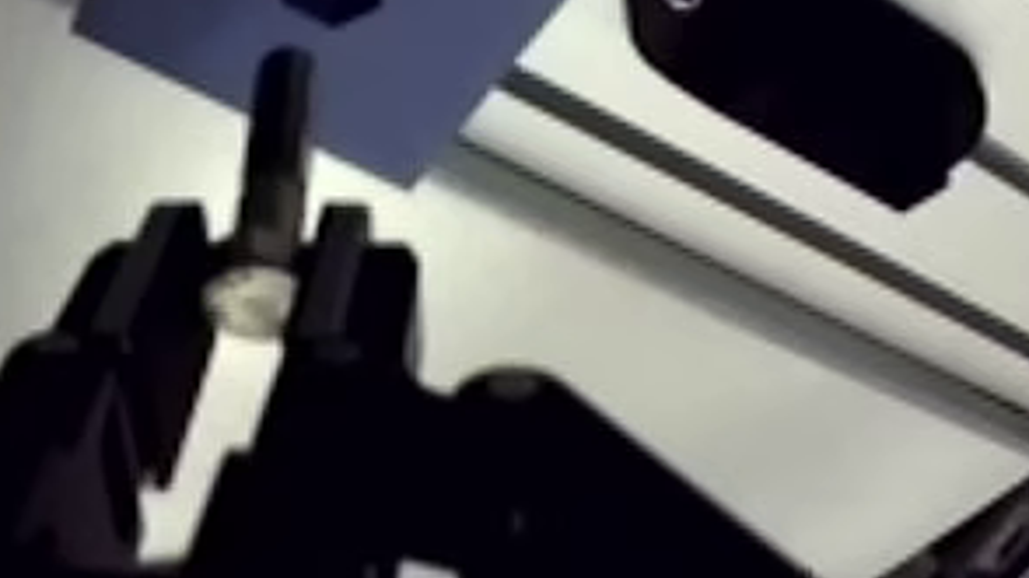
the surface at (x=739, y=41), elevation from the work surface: 0.02 m.
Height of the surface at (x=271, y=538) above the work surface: 0.21 m.
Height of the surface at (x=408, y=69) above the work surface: 0.07 m.
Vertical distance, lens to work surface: 0.27 m.
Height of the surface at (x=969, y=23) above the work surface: 0.00 m.
